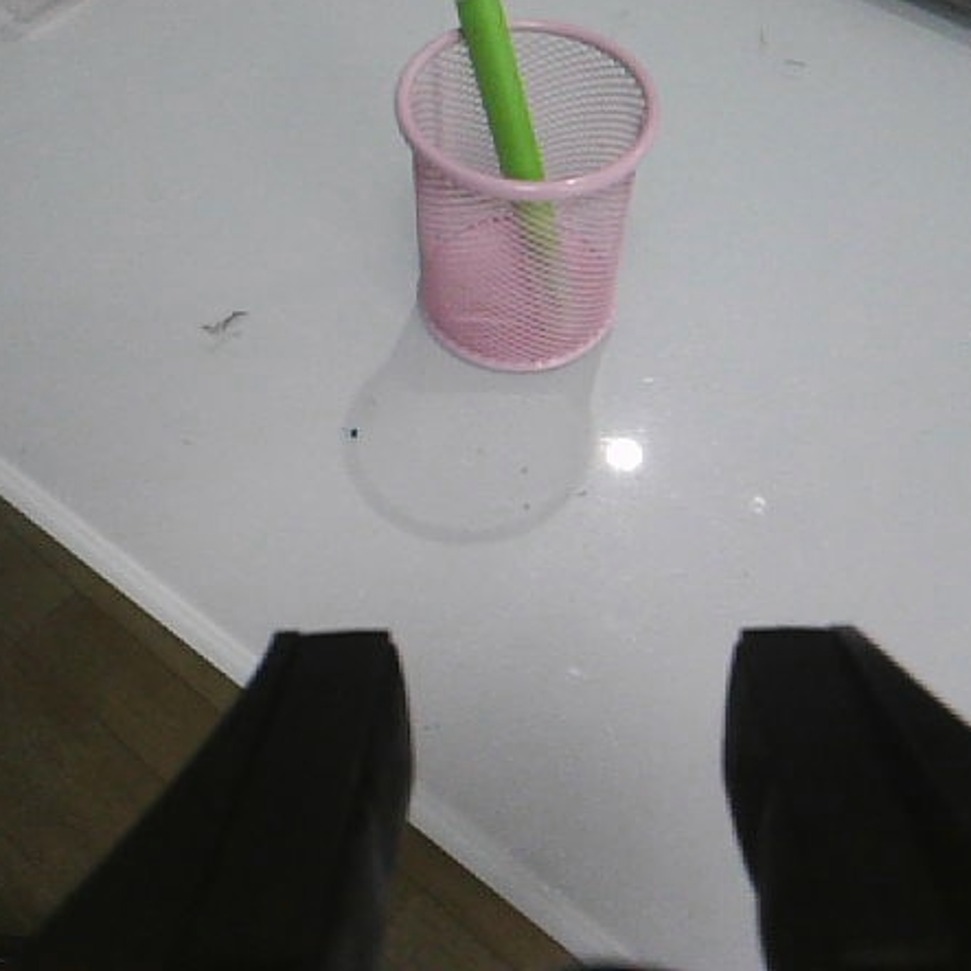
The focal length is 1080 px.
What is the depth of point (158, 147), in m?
0.480
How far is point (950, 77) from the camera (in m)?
0.538
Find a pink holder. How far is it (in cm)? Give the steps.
Pixel: (520, 257)
Endpoints: (417, 196), (627, 196)
Size in the image = 627 − 417 = 210 px
True size ≈ 7.1 cm
Distance = focal length × true size ÷ size in the image = 1080 × 7.1 ÷ 210 = 36.5 cm
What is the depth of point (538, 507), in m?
0.387
